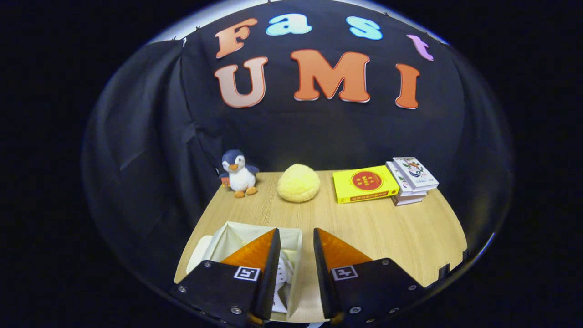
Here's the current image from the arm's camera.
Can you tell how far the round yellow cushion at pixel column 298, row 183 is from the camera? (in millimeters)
Its depth is about 510 millimeters.

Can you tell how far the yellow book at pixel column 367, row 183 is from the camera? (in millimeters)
Its depth is about 529 millimeters.

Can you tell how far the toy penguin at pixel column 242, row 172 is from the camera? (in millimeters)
Its depth is about 569 millimeters.

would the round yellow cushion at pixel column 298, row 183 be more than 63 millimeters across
yes

